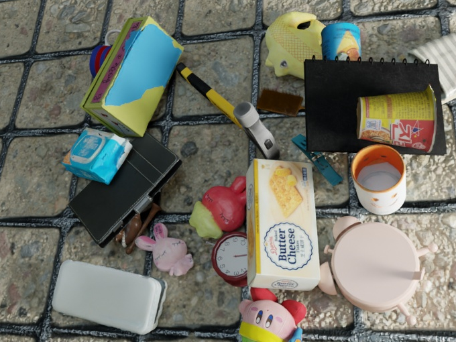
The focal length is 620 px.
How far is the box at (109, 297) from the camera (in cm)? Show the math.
Edges: (55, 281), (162, 308)
Physical size ≈ 19.0 cm
Apparent size = √((162 − 55)² + (308 − 281)²) = 110 px
Depth = focal length × physical size ÷ apparent size = 620 × 19.0 ÷ 110 = 107.1 cm
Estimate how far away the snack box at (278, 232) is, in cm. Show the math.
Edges: (281, 160), (284, 290)
Physical size ≈ 21.2 cm
Apparent size = √((284 − 281)² + (290 − 160)²) = 130 px
Depth = focal length × physical size ÷ apparent size = 620 × 21.2 ÷ 130 = 101.1 cm
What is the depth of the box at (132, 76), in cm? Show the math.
Edges: (159, 25), (105, 126)
Physical size ≈ 23.0 cm
Apparent size = √((159 − 105)² + (126 − 25)²) = 115 px
Depth = focal length × physical size ÷ apparent size = 620 × 23.0 ÷ 115 = 124.0 cm
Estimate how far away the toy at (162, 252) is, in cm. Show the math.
Edges: (154, 225), (192, 266)
Physical size ≈ 9.8 cm
Apparent size = √((192 − 154)² + (266 − 225)²) = 56 px
Depth = focal length × physical size ÷ apparent size = 620 × 9.8 ÷ 56 = 108.5 cm
